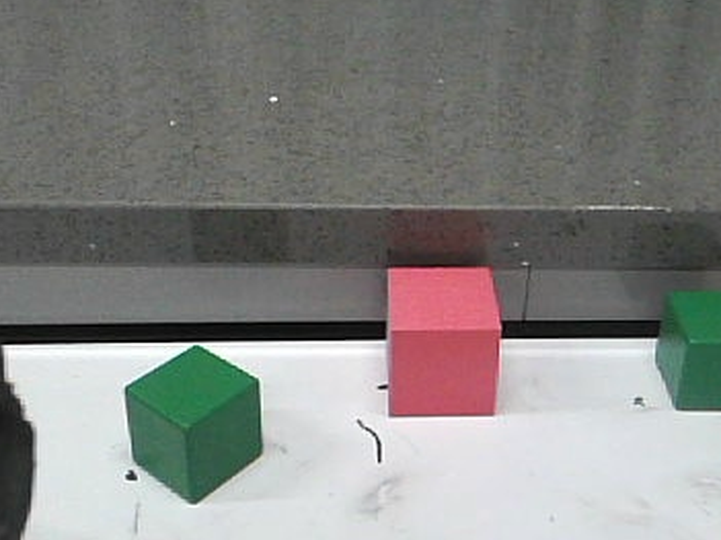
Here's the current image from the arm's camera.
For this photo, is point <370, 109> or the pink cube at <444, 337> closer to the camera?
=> the pink cube at <444, 337>
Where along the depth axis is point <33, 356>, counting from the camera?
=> 60.9 cm
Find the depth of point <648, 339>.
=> 61.9 cm
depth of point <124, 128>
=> 65.5 cm
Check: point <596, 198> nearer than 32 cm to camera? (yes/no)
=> no
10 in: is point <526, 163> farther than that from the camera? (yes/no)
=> yes
